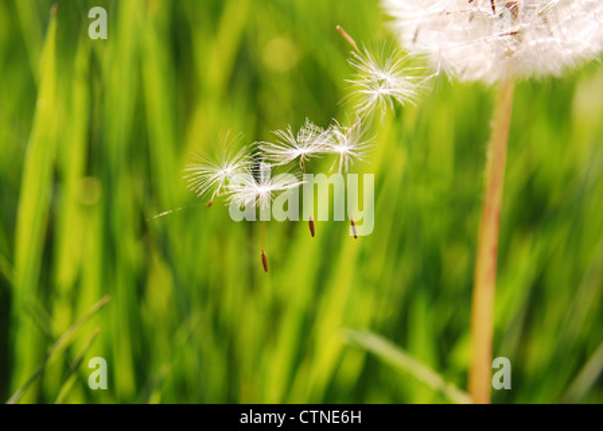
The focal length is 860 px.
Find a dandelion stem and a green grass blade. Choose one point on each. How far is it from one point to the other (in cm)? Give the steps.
Dandelion stem: pixel (487, 251), depth: about 11.2 cm
Green grass blade: pixel (405, 364), depth: about 12.6 cm
Difference in the image plane: about 1.9 cm
Depth difference = 12.6 - 11.2 = 1.4 cm
Straight-line distance = sqrt(difference in the image plane^2 + depth difference^2) = sqrt(1.9^2 + 1.4^2) = 2.4 cm
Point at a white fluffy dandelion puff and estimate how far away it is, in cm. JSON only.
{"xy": [384, 81], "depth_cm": 11.4}
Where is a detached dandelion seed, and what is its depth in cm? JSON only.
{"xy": [349, 152], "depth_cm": 11.0}
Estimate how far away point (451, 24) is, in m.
0.113
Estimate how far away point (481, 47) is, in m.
0.111
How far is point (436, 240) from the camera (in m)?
0.159
